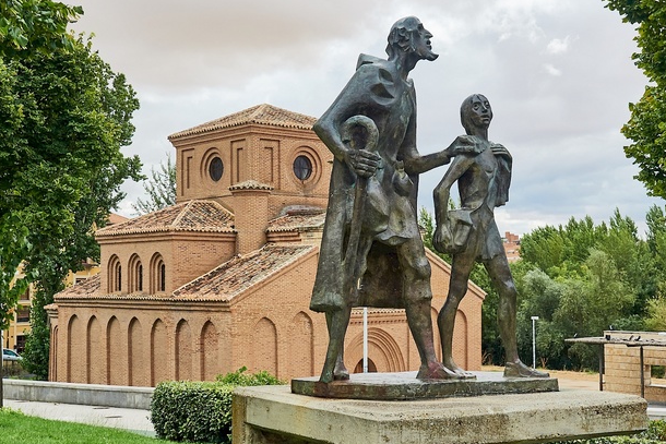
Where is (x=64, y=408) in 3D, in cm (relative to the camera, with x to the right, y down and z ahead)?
(-743, 518, 2378)

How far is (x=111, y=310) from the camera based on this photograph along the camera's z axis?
3273 cm

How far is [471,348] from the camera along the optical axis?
3351 centimetres

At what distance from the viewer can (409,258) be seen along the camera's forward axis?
231 inches

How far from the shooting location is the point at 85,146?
74.4 feet

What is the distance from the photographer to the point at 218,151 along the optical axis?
118 ft

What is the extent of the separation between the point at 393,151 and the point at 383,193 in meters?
0.39

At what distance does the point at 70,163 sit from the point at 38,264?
1449 centimetres

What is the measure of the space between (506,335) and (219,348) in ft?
71.9

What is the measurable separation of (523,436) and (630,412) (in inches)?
37.0

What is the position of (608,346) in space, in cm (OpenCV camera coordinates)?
(1003, 453, 3103)

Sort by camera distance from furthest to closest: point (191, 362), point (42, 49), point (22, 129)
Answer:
point (191, 362) → point (22, 129) → point (42, 49)

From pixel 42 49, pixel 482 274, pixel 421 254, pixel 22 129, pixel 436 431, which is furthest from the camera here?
pixel 482 274

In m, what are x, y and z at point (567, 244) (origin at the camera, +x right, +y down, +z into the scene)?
(15.71, 1.54, 57.36)

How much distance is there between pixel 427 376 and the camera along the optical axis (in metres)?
5.76

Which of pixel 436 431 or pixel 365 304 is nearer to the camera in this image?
pixel 436 431

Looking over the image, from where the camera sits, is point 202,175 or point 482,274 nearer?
point 202,175

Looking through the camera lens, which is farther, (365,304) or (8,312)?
(8,312)

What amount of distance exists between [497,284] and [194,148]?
31.9 metres

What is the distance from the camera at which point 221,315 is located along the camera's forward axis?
2749 cm

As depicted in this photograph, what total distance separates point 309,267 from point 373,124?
2333cm

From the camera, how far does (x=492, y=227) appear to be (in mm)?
6328

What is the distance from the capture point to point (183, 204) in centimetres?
3476
